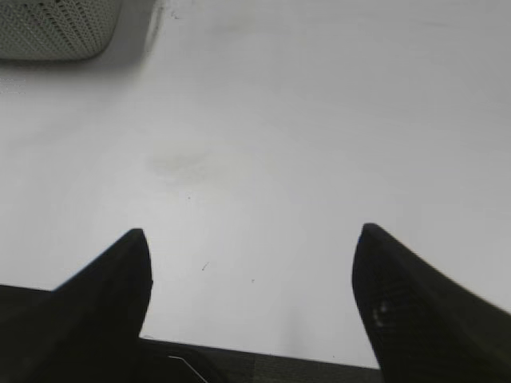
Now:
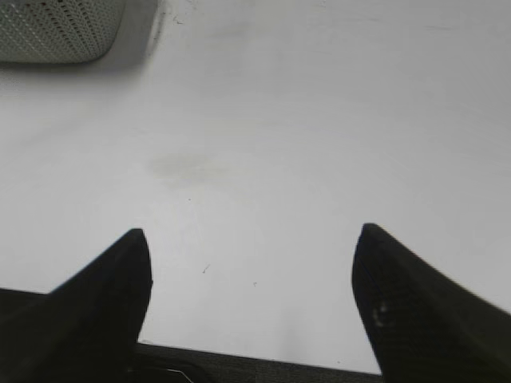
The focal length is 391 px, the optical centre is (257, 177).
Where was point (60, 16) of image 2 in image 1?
[58, 15]
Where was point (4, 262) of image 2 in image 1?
[8, 259]
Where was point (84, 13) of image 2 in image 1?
[81, 12]
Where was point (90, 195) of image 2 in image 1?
[91, 193]
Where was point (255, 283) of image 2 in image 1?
[253, 280]
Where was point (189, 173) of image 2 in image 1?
[188, 171]
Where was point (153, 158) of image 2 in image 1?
[153, 156]
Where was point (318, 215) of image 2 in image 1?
[315, 212]
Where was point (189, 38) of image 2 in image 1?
[187, 34]
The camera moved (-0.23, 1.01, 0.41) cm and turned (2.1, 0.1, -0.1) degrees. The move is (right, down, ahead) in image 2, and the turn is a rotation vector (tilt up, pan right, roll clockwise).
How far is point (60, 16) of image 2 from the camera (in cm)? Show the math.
Match in image 1: (58, 15)
Lens distortion: small
With the camera's turn undone = (58, 15) rotated by (-2.1, -0.1, 0.1) degrees = (60, 31)
Disparity in y = 31 - 16 = 15 px
Pixels from centre = 31 - 177 = -146 px
Depth = (focal length * move down - pixels from centre * move ahead) / disparity = (391 * 1.01 - (-146) * 0.41) / 15 = (394.91 - (-59.86)) / 15 = 454.77 / 15 = 30.3 cm
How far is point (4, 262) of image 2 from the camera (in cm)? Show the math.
Match in image 1: (8, 259)
Lens distortion: small
With the camera's turn undone = (8, 259) rotated by (-2.1, -0.1, 0.1) degrees = (5, 274)
Disparity in y = 274 - 262 = 12 px
Pixels from centre = 274 - 177 = 97 px
Depth = (focal length * move down - pixels from centre * move ahead) / disparity = (391 * 1.01 - 97 * 0.41) / 12 = (394.91 - 39.77) / 12 = 355.14 / 12 = 29.6 cm
